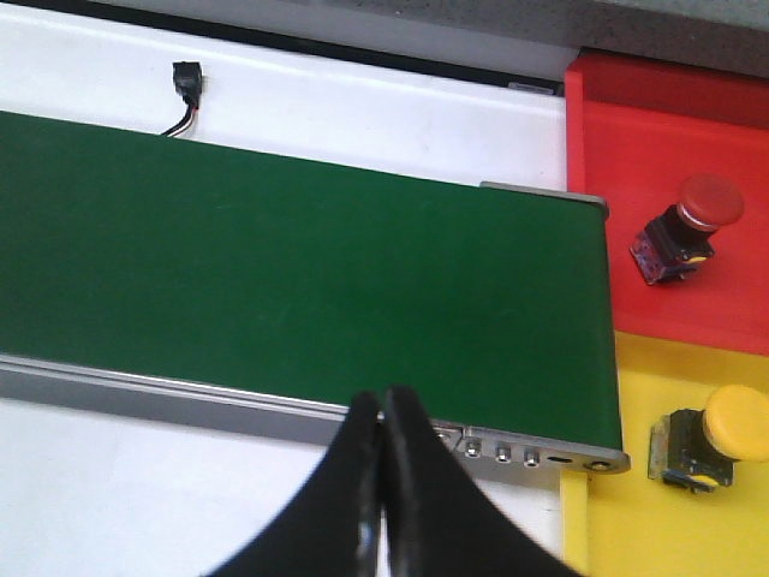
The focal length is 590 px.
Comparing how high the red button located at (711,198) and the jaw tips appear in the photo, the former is higher.
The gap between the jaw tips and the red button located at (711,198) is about 13 inches.
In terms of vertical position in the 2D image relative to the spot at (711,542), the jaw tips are further up.
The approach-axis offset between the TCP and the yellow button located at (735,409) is 6 inches.
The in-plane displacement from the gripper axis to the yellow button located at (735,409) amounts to 7 inches right and 4 inches down.
